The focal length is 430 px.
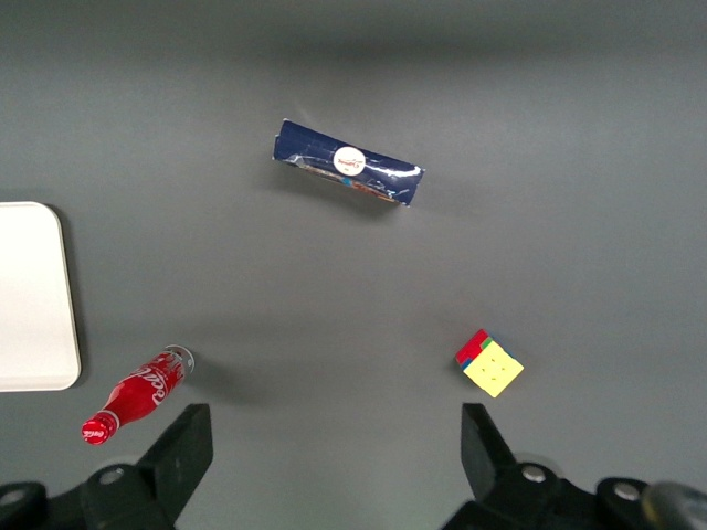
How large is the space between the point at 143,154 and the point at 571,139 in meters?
0.567

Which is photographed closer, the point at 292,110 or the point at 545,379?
the point at 292,110

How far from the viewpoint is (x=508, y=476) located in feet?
0.316

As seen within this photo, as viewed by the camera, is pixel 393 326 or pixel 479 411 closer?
pixel 479 411

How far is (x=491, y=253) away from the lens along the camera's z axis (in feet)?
1.906

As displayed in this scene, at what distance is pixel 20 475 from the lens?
25.24 inches

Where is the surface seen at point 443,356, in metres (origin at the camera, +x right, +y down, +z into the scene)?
(0.120, 0.129, 0.605)

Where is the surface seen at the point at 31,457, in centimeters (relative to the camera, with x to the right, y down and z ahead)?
(-49.4, 29.0, 63.6)

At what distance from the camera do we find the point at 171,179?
568mm

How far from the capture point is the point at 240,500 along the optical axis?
64.4 cm

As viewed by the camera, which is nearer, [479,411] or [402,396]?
[479,411]

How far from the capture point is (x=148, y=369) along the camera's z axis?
525 millimetres

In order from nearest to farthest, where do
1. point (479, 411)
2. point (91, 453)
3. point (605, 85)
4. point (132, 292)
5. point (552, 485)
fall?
point (552, 485)
point (479, 411)
point (605, 85)
point (132, 292)
point (91, 453)

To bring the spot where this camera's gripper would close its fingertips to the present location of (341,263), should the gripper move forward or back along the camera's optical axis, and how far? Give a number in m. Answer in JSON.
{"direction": "forward", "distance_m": 0.430}

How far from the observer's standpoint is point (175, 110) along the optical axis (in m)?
0.553

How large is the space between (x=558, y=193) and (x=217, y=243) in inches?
18.35

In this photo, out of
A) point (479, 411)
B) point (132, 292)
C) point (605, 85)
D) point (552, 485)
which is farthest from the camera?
point (132, 292)

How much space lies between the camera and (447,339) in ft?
1.971

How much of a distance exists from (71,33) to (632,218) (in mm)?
774

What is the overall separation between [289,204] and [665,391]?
601 millimetres

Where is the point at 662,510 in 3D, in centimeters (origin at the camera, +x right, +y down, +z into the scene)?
(6.6, 5.3, 9.2)

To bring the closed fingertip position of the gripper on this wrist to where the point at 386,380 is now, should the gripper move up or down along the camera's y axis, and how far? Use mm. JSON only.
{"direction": "down", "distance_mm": 112}

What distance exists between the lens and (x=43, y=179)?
569 millimetres

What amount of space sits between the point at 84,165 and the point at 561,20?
2.131 feet

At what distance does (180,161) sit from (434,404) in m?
0.489

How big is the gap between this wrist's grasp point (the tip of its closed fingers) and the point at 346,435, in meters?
0.511

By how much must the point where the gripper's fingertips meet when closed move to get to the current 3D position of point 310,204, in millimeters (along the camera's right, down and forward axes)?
(-54, -135, 417)
